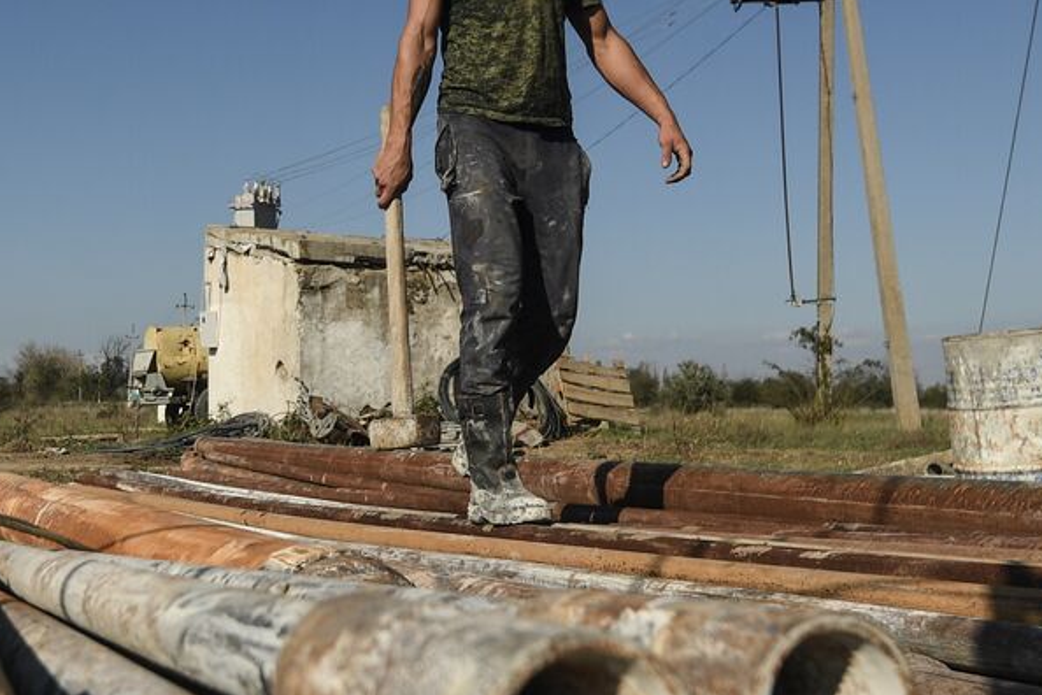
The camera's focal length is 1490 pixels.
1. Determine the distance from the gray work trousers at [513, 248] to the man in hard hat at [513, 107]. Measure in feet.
around 1.1ft
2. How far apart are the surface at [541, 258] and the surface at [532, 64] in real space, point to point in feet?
around 1.5ft
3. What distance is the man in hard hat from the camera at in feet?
around 11.7ft
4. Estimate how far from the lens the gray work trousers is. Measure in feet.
around 11.6ft
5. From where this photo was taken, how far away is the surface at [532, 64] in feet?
around 11.7ft
